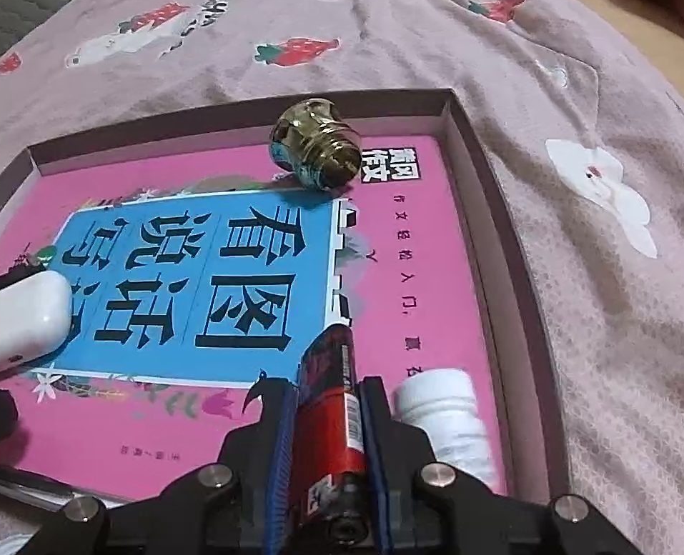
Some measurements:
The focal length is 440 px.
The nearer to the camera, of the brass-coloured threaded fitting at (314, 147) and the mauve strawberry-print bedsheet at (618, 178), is the brass-coloured threaded fitting.
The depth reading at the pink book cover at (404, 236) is 7.8 in.
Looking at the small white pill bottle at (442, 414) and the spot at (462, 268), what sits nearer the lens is the small white pill bottle at (442, 414).
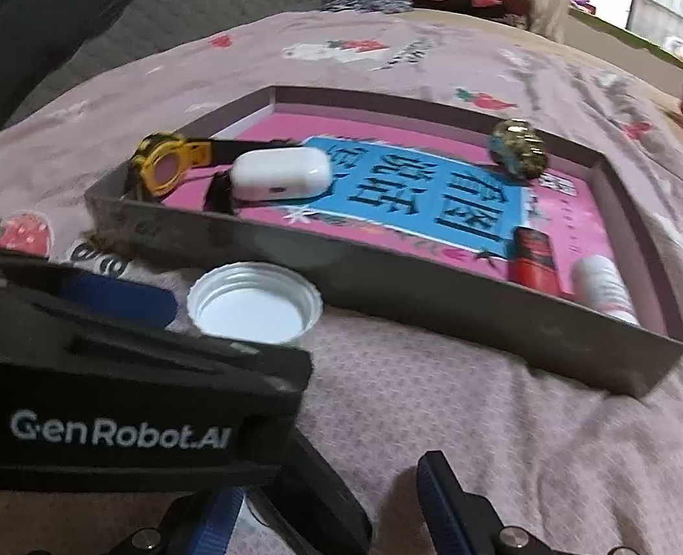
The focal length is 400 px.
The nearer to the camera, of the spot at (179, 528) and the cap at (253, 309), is the spot at (179, 528).
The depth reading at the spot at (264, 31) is 25.8 in.
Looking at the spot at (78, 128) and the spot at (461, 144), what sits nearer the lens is the spot at (461, 144).
